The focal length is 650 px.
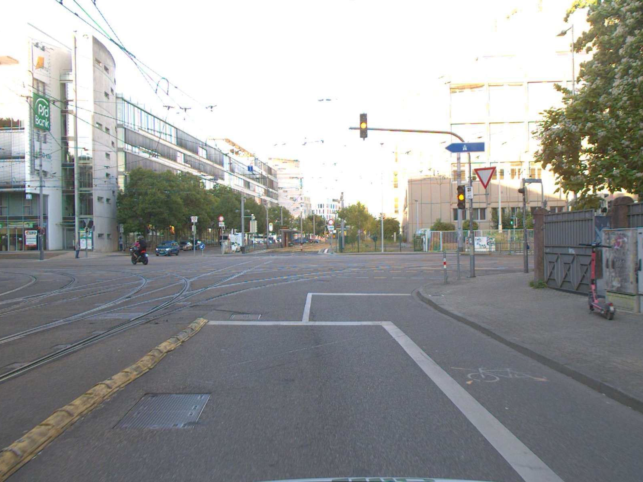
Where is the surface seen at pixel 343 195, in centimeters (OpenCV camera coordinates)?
(255, -509, 7595)

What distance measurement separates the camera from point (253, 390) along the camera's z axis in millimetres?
6827

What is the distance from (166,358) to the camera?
8535mm

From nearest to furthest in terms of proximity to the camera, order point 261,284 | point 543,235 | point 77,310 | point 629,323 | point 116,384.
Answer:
point 116,384 → point 629,323 → point 77,310 → point 543,235 → point 261,284

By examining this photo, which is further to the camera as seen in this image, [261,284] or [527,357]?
[261,284]

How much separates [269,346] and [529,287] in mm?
9716

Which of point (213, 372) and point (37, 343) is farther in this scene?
point (37, 343)

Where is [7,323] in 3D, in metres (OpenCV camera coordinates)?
(-6.13, 1.53, 12.95)

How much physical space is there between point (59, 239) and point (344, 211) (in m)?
36.4

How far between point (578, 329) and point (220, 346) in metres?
5.57

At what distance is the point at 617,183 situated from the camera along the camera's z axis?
21815 mm

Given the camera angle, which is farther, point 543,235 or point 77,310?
point 543,235

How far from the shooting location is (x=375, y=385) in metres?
7.01

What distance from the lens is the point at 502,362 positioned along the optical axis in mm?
8298

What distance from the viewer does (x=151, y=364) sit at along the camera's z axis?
7854 millimetres

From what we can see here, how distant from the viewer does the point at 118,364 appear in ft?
27.3

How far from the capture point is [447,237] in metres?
66.9

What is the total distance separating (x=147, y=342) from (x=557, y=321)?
672cm

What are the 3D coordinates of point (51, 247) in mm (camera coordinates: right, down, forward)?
(-32240, 709, 79058)

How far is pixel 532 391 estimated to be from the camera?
21.6 feet

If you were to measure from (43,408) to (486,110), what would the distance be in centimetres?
7799

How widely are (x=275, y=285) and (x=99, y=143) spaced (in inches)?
2592

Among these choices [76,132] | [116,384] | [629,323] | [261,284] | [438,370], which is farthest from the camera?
[76,132]
